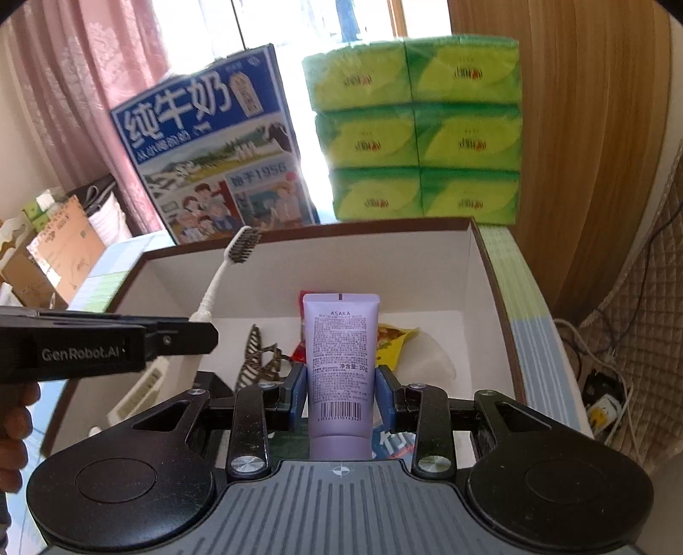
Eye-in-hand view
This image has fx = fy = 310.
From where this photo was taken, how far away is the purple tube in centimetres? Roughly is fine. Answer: It's roughly 14 cm from the lens.
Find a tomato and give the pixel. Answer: I'd need a view that shows the tomato, and this one doesn't.
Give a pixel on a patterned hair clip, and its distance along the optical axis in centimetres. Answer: (256, 359), 31 cm
